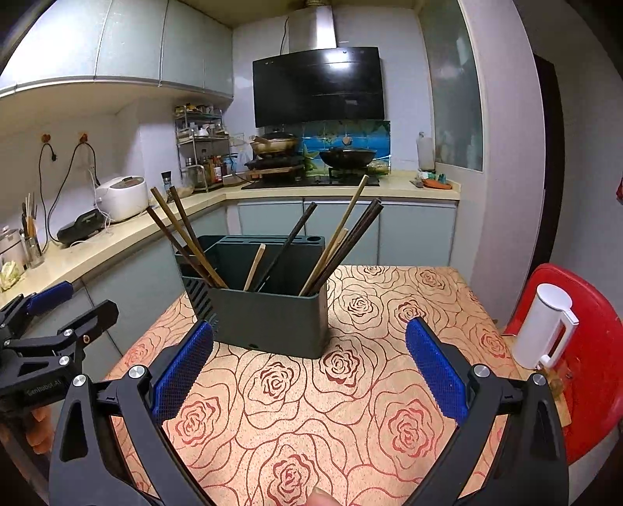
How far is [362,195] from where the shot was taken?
3.442 feet

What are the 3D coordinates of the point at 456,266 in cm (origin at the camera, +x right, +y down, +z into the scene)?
(69.9, 5.5, 98.9)

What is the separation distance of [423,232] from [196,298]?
3.387ft

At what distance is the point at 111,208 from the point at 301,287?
1.084m

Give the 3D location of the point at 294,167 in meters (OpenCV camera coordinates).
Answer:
(-0.083, -0.498, 1.297)

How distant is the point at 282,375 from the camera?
0.992 feet

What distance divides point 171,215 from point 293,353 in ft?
0.822

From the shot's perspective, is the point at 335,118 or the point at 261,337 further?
the point at 335,118

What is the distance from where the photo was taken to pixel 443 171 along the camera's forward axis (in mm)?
1152

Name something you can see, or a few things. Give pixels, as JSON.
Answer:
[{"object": "white jug", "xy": [545, 327]}, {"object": "red chair", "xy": [592, 350]}]

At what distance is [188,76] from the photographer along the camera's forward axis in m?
0.975

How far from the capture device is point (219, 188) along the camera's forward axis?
1441 millimetres

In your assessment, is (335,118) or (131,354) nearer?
(131,354)

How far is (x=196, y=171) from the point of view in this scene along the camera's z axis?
1314 mm

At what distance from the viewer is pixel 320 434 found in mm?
216

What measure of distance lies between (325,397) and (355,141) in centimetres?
154.1

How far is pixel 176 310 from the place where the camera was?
45.1 centimetres

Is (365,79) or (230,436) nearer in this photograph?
(230,436)
